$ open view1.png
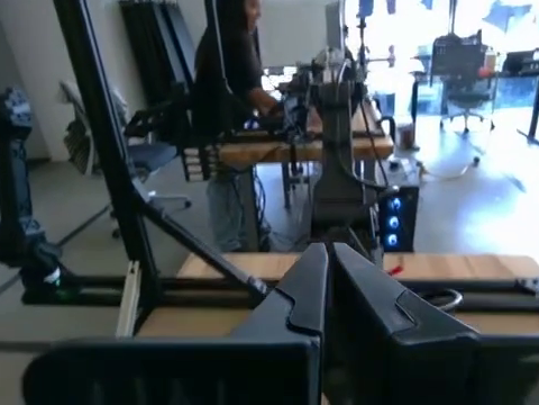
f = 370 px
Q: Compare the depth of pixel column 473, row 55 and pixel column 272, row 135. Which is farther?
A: pixel column 473, row 55
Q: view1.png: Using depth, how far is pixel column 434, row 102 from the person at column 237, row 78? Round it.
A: about 3.3 m
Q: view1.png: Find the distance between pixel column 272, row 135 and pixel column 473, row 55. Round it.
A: about 2.9 m
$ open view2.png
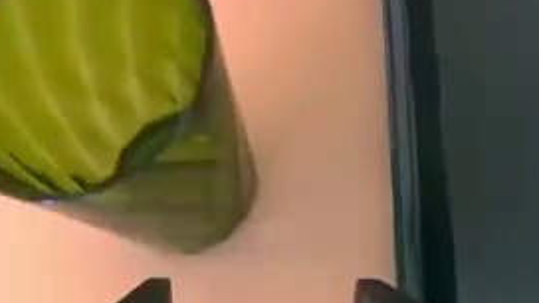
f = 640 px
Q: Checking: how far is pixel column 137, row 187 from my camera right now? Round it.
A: about 0.2 m
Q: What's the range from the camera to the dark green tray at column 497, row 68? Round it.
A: about 0.3 m
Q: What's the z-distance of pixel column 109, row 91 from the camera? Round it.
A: about 0.3 m
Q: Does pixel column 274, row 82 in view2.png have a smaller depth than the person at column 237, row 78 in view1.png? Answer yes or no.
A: yes
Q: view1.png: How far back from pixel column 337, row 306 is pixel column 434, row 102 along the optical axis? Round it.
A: about 4.1 m
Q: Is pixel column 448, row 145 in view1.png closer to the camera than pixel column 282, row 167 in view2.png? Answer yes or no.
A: no
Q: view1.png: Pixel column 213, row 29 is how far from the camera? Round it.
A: about 1.6 m
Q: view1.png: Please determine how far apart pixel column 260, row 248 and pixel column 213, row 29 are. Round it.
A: about 1.0 m
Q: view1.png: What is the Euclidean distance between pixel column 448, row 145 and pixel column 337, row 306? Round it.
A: about 4.4 m
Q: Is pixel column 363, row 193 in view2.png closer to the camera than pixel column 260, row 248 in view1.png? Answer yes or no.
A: yes
